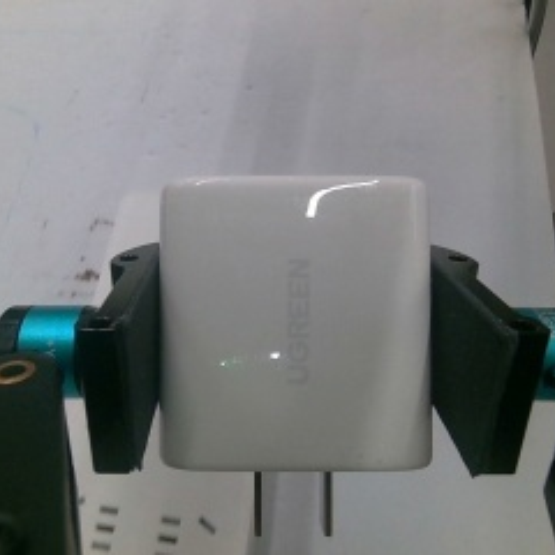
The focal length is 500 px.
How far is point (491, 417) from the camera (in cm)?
7.5
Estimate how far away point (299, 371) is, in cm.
8.3
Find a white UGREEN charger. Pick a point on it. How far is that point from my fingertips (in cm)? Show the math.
Where the fingertips would meet: at (288, 306), depth ≈ 11.2 cm
White UGREEN charger: at (294, 253), depth ≈ 8.3 cm
Forward = object depth − fingertip depth = 8.3 − 11.2 = -2.9 cm
Right of the fingertips ≈ -0.2 cm
Down from the fingertips ≈ -1.1 cm
Distance = √(forward² + right² + down²) = √((-2.9)² + (-0.2)² + (-1.1)²) = 3.1 cm
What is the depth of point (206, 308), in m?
0.08
